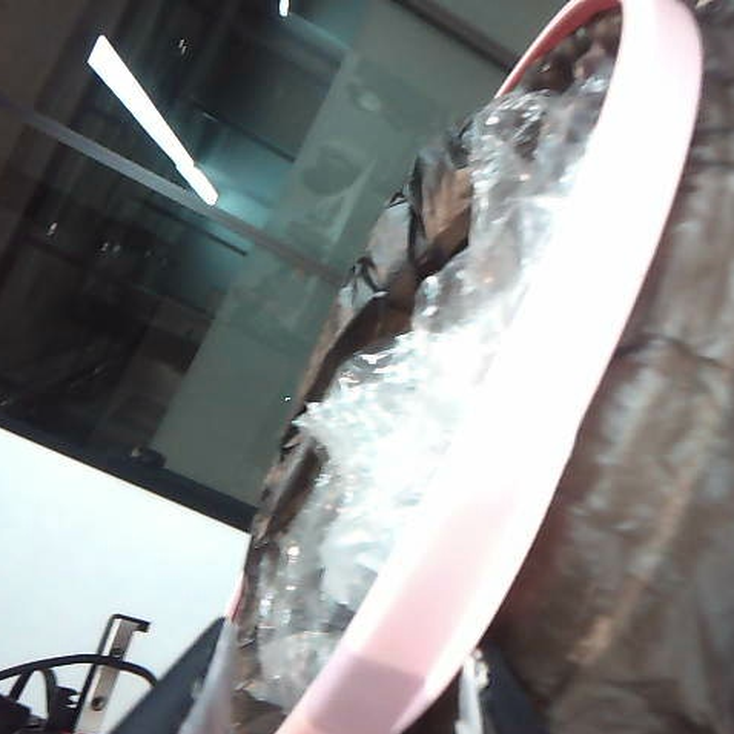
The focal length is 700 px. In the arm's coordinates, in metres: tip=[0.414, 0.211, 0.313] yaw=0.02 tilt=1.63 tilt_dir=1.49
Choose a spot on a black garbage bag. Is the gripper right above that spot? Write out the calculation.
Black garbage bag: pixel (724, 446)
Spot straight below the gripper: (372, 649)
Gap right in the picture ≈ 0.044 m
Gap up in the picture ≈ 0.019 m
Picture right, in the arm's axes = (cos(yaw), sin(yaw)) = (cos(0.02), sin(0.02)) = (1.000, 0.020)
Picture up, in the arm's axes = (-sin(yaw), cos(yaw)) = (-0.020, 1.000)
Move = gap right × picture right + gap up × picture up = 0.044 × (1.000, 0.020) + 0.019 × (-0.020, 1.000) = (0.044, 0.020) m
Target = tip + move = (0.414, 0.211) + (0.044, 0.020) = (0.458, 0.231) m
Distance to move = √(0.044² + 0.020²) = 0.048 m
Lined up (within 0.02 m)? 0.048 ≥ 0.02, so no
